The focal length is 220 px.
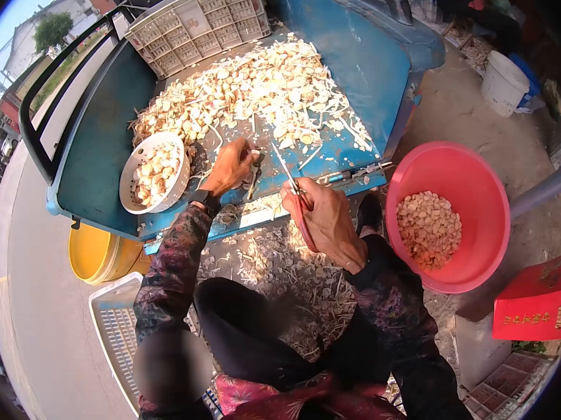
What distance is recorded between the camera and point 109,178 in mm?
391

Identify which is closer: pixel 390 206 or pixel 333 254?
pixel 333 254

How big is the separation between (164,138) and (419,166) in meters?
0.79

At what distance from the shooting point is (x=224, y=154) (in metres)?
0.38

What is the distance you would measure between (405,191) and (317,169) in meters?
0.43

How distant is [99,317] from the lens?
48.7 centimetres

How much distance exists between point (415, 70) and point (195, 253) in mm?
411

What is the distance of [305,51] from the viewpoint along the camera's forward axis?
0.46 m

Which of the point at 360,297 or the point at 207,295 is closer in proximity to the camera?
the point at 360,297

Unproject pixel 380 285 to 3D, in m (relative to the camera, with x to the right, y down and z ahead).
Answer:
(0.131, 0.099, 0.247)

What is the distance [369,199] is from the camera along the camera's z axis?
2.461 feet

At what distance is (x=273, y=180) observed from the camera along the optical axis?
1.434 ft

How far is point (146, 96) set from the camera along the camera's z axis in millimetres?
612

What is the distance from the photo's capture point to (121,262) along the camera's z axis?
525 mm

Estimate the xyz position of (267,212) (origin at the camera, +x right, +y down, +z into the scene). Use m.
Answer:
(-0.026, 0.005, 0.435)

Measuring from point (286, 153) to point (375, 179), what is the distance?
0.20m

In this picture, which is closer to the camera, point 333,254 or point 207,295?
point 333,254

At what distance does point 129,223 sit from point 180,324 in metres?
0.33

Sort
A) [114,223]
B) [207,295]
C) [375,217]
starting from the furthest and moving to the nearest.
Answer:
[375,217] → [114,223] → [207,295]

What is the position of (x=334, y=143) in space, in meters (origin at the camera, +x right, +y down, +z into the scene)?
(0.117, -0.142, 0.437)

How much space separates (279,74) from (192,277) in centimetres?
52.2

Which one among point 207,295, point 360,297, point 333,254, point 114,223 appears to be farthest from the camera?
point 114,223

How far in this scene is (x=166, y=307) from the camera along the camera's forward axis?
227 millimetres
